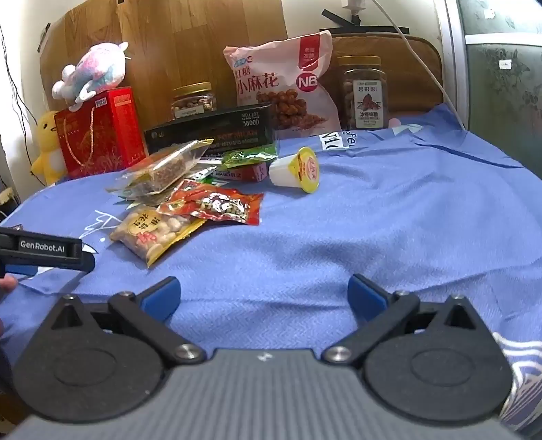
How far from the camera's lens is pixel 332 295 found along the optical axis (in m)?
0.143

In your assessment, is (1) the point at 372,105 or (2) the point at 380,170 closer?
(2) the point at 380,170

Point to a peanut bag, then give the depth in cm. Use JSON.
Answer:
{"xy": [157, 234], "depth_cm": 19.5}

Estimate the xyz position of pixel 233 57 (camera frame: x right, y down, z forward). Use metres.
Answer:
(-0.079, -0.351, 0.469)

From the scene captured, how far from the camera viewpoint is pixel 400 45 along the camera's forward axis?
43.7 cm

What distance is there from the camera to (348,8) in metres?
0.405

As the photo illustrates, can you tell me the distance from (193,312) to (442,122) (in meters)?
0.596

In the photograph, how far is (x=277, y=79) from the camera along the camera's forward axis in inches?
17.62

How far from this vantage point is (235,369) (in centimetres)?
5.1

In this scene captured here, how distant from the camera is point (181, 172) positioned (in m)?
0.266

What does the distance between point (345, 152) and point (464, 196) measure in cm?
17.2

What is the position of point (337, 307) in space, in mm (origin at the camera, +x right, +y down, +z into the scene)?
(38, 50, 136)

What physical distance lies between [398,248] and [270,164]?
17.3cm

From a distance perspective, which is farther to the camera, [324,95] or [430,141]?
[324,95]

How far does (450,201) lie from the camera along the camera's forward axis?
0.661ft

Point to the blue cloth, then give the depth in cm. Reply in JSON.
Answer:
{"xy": [373, 238], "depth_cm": 16.6}

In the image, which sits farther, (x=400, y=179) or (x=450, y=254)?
(x=400, y=179)

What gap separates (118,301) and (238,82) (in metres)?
0.516

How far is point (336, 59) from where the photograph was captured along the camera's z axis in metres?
0.459
